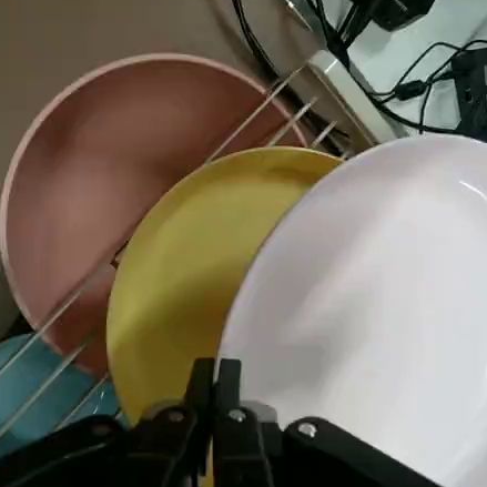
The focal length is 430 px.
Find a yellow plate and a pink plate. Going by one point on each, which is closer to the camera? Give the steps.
Yellow plate: pixel (186, 259), depth ≈ 22.5 cm
Pink plate: pixel (142, 120), depth ≈ 29.4 cm
Comparison: 22.5 < 29.4
Closer to the camera: yellow plate
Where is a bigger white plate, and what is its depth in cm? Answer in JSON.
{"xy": [406, 308], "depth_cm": 19.1}
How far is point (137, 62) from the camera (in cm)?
23.6
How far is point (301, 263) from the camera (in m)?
0.17
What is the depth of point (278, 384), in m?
0.17
